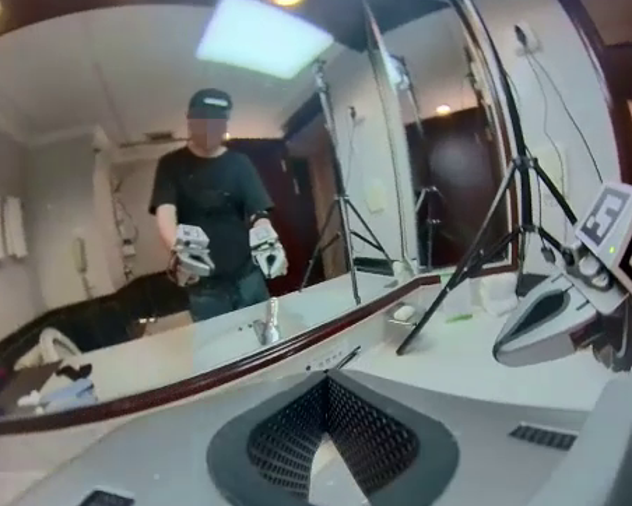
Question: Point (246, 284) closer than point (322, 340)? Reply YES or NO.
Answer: NO

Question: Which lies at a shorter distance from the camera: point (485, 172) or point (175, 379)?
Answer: point (175, 379)

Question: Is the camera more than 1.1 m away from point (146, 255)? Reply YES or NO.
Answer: YES

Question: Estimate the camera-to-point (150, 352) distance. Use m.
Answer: 0.577 m

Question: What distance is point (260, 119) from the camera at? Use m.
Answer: 1.599 m

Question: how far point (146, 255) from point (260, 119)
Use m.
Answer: 1.482 m

